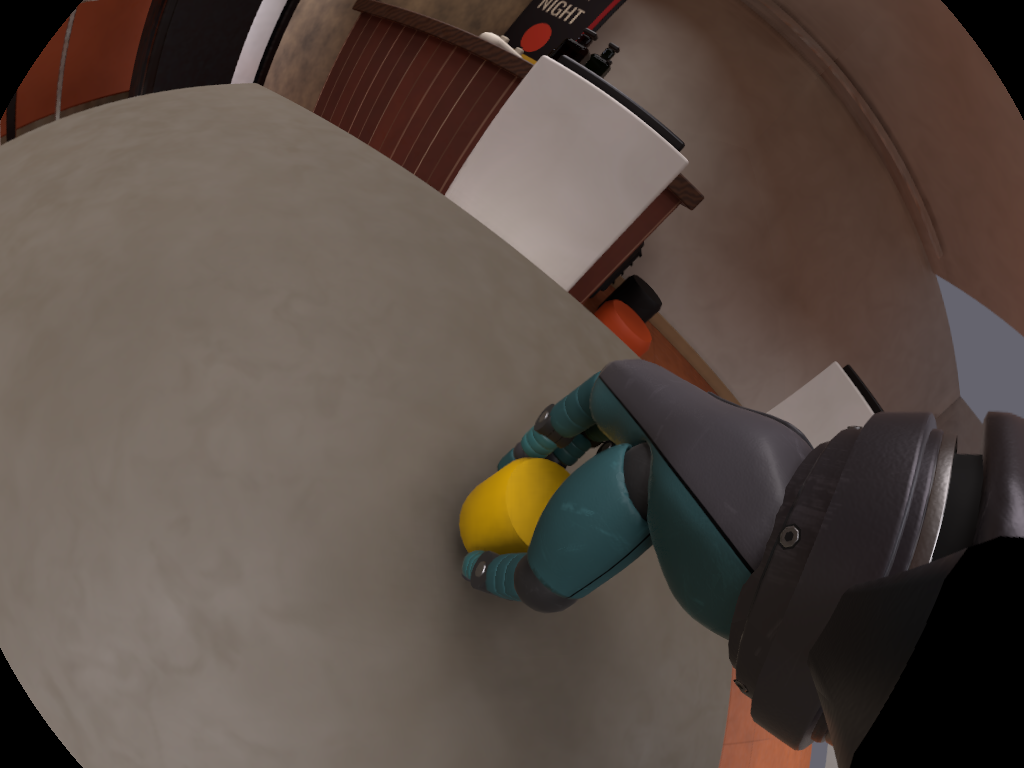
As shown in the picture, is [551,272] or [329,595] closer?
[329,595]

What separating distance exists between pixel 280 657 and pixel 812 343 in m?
4.215

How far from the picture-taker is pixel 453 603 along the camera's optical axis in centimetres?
15.0

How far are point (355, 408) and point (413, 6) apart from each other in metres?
2.372

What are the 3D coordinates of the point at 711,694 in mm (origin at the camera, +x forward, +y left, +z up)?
(185, -180, -280)

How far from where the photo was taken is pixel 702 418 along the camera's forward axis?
0.068 m

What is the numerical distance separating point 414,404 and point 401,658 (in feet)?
0.479

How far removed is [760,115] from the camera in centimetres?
178.6

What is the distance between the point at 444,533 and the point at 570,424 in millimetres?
91

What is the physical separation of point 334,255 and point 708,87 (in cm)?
340.3

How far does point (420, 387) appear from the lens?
22.1 centimetres

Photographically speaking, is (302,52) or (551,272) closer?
(551,272)

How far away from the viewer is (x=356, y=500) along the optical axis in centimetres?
15.5

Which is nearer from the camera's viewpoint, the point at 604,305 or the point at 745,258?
the point at 604,305

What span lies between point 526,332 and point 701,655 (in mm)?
353

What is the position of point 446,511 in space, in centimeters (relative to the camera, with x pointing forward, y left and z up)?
(18.1, 3.6, -7.0)

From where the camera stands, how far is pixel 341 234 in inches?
10.27

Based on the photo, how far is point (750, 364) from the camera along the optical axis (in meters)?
3.100

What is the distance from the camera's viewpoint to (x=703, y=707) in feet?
0.566

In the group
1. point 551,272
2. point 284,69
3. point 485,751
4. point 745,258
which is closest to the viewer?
point 485,751

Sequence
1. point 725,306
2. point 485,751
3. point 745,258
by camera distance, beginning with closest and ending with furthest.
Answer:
point 485,751 < point 745,258 < point 725,306

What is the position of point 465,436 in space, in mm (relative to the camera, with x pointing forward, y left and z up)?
(220, 30, -34)

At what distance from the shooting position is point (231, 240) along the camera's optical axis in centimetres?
18.5
